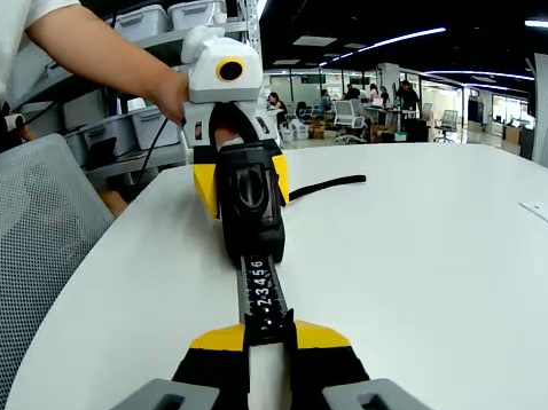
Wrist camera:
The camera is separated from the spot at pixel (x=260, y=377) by 9.6cm.
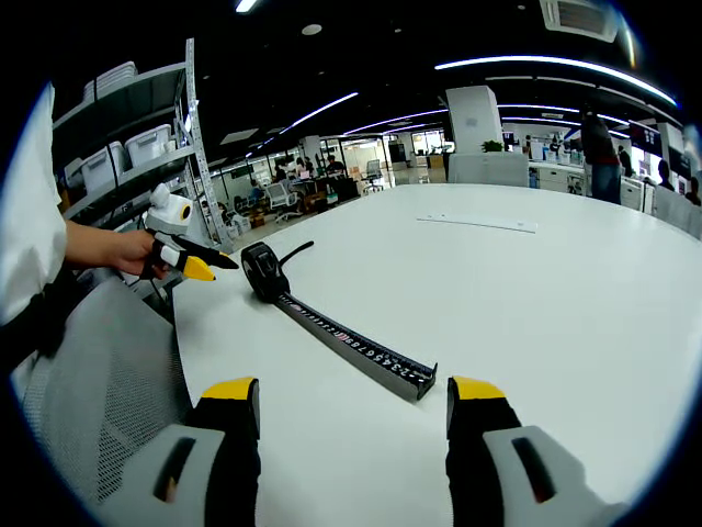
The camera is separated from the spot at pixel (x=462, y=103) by 363.5cm.
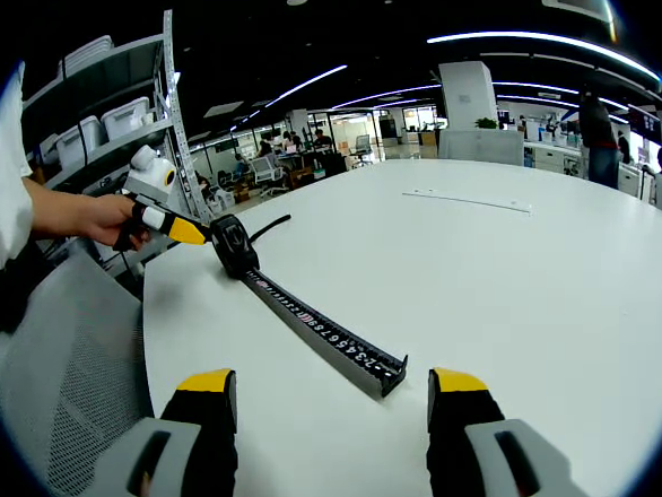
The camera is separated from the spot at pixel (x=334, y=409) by 13.2cm.
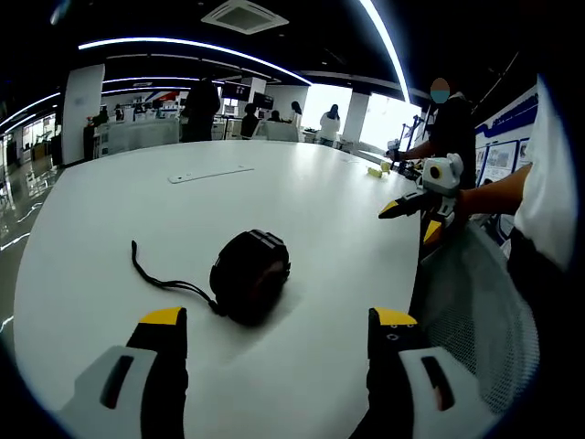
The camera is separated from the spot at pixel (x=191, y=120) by 227.2cm.
